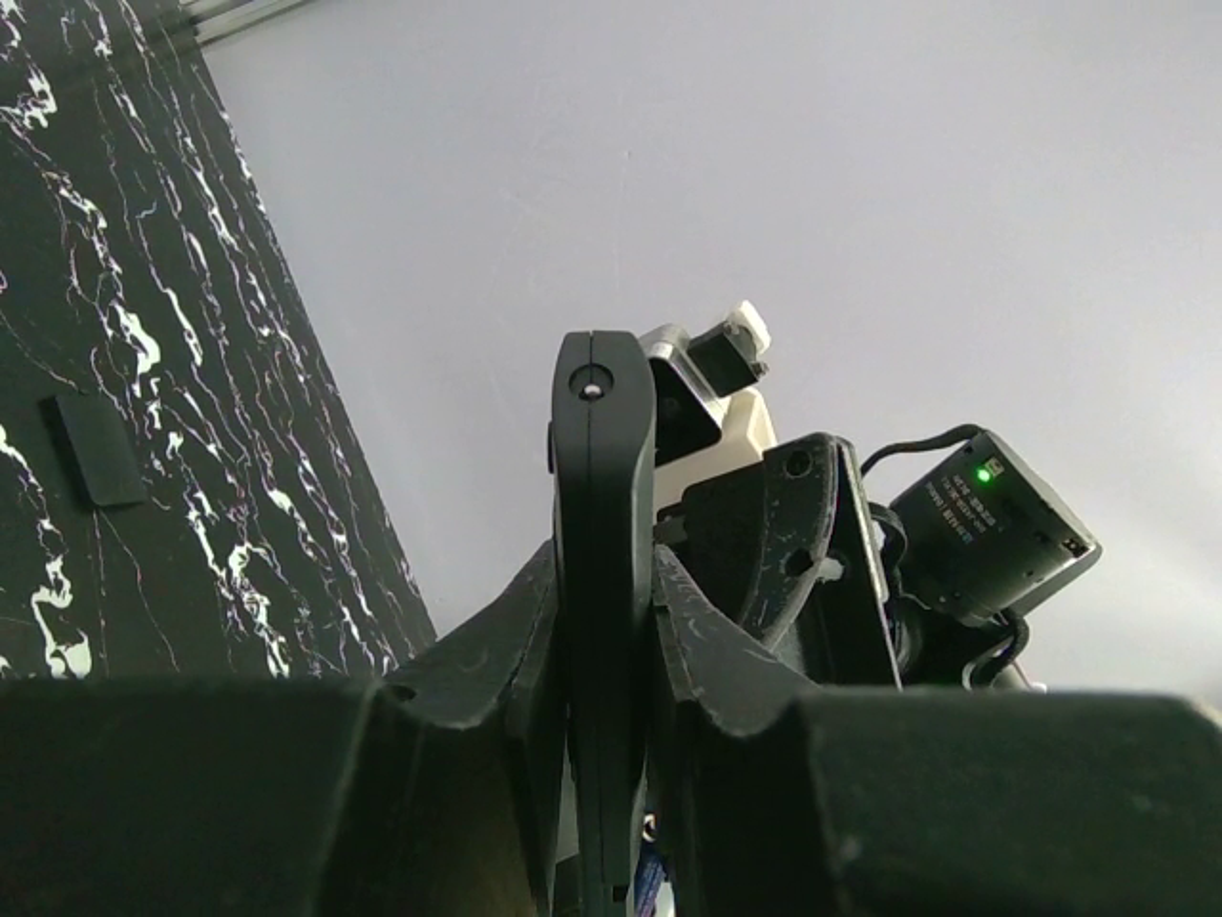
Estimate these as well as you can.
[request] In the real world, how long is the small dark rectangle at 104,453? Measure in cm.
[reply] Lengthwise, the small dark rectangle at 104,453 comes in at around 5.7 cm.
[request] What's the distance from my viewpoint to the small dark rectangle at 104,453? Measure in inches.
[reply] The depth of the small dark rectangle at 104,453 is 14.3 in.
